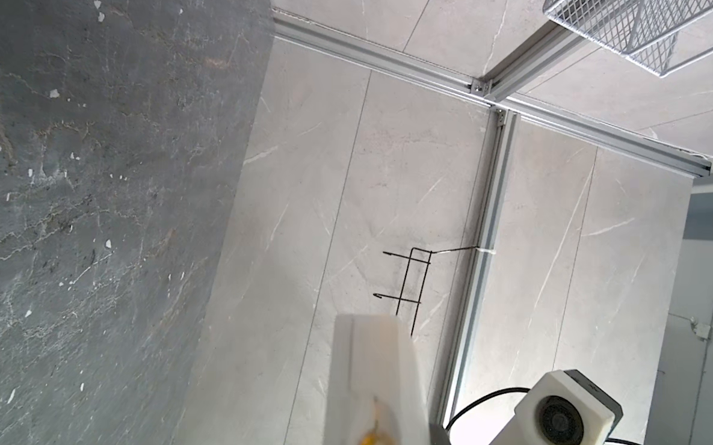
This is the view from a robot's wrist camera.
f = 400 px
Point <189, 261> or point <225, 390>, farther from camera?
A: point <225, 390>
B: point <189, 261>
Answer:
A
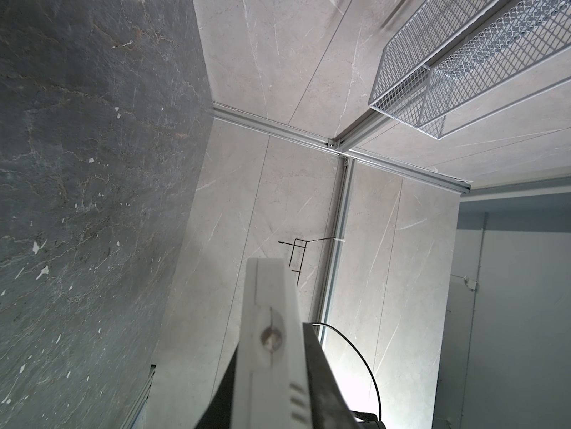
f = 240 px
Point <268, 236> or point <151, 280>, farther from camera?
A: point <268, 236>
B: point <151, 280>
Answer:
A
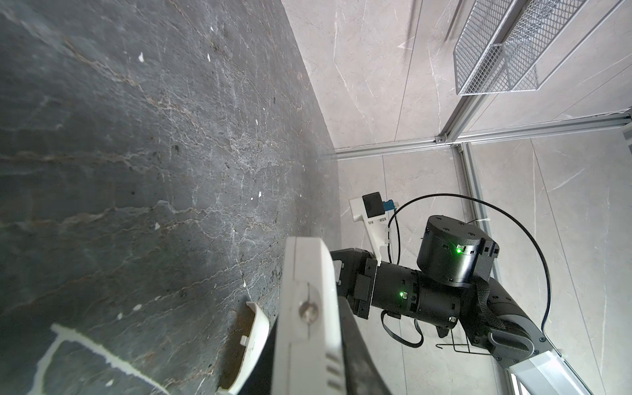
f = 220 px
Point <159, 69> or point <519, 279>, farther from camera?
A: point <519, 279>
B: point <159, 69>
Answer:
A
